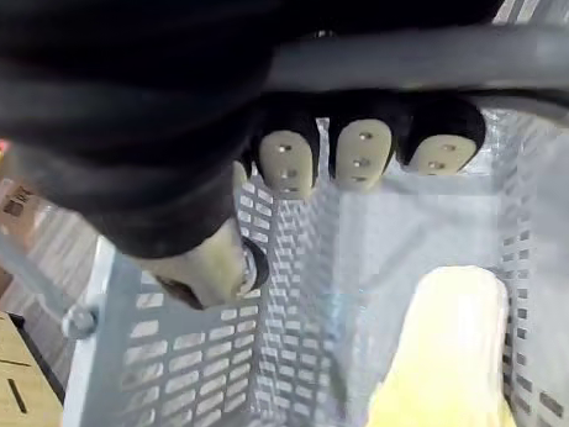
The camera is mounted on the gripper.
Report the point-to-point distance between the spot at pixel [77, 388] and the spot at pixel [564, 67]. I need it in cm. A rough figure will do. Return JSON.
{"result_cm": 21}
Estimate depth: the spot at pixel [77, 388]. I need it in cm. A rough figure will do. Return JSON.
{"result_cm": 17}
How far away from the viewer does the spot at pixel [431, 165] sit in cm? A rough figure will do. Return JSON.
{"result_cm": 9}
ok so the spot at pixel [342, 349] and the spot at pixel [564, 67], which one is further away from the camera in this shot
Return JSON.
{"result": "spot at pixel [342, 349]"}
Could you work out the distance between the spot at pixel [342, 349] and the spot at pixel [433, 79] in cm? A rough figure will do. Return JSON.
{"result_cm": 29}
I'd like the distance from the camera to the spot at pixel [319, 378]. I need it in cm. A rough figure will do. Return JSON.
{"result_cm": 32}
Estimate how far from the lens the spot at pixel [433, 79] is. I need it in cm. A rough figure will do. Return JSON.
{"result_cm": 7}
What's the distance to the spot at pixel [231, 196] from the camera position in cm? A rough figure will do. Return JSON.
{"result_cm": 8}
